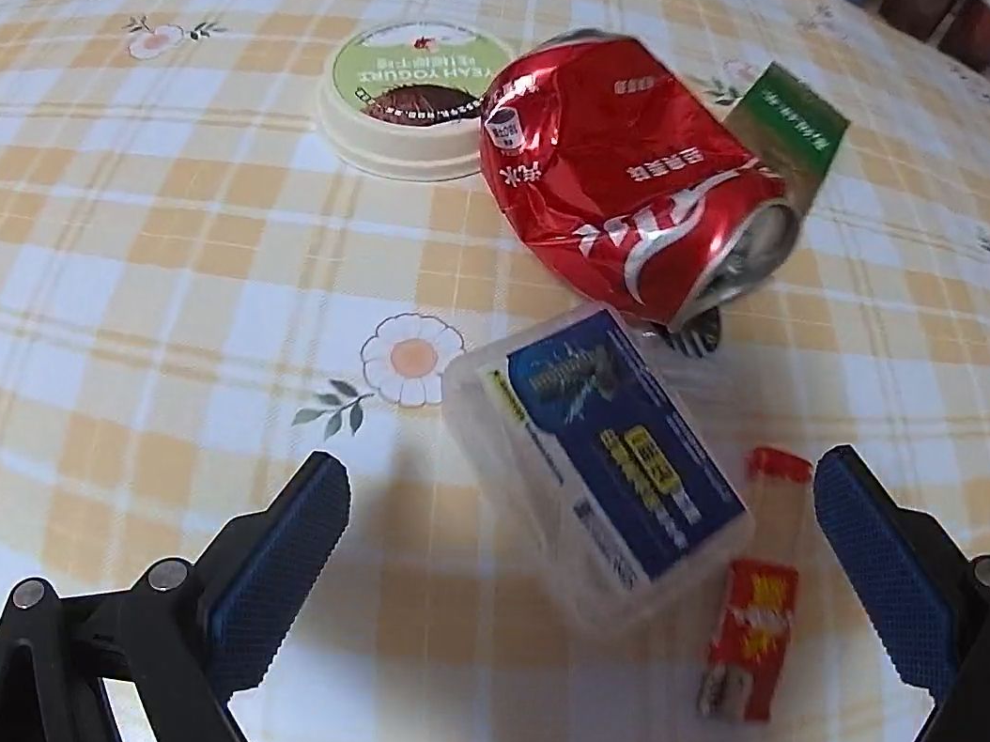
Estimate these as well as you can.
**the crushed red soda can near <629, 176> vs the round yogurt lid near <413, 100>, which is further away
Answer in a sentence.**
Checking the crushed red soda can near <629, 176> against the round yogurt lid near <413, 100>, the farther from the camera turns out to be the round yogurt lid.

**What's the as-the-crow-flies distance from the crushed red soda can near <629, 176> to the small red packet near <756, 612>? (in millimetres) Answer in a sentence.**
A string stretched from the crushed red soda can near <629, 176> to the small red packet near <756, 612> would measure 131 mm.

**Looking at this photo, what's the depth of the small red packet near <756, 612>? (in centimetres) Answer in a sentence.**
The depth of the small red packet near <756, 612> is 13.6 cm.

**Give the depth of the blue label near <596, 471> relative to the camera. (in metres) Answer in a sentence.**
Measured from the camera, the blue label near <596, 471> is 0.132 m away.

